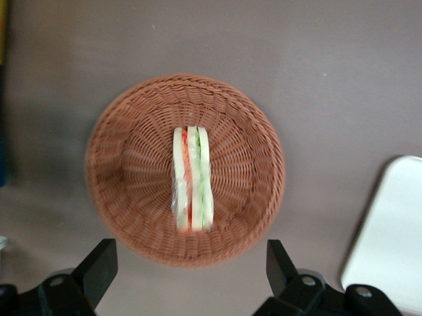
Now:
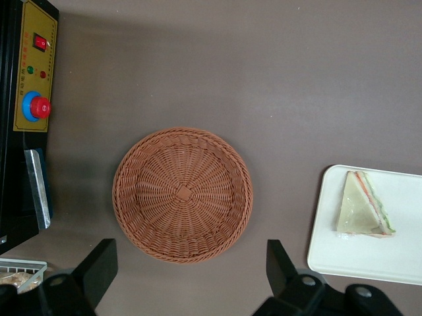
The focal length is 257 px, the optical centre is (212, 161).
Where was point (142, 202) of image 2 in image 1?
[127, 178]
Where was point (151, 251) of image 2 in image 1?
[135, 243]
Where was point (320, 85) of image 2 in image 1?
[408, 32]
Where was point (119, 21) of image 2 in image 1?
out of view
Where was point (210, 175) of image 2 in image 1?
[225, 151]
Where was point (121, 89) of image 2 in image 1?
[110, 12]
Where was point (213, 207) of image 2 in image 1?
[224, 195]
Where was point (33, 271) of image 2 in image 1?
out of view
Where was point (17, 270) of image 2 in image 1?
out of view
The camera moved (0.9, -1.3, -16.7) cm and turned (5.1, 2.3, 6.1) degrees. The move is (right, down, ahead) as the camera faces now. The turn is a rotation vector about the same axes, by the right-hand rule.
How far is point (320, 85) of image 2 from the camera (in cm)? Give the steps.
Match in image 1: (408, 32)
Lens distortion: small
With the camera's turn undone = (408, 32) rotated by (-5.1, -2.3, -6.1) degrees = (372, 45)
Disparity in x = 372 - 320 = 52 px
Pixels from centre = 372 - 212 = 160 px
Depth = (focal length * move right - pixels from centre * move ahead) / disparity = (257 * 0.9 - 160 * (-16.7)) / 52 = (231.3 - (-2672)) / 52 = 2903.3 / 52 = 55.8 cm
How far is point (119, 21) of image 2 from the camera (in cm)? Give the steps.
Match in image 1: out of view, so can't triangulate
Estimated depth ≈ 54.0 cm
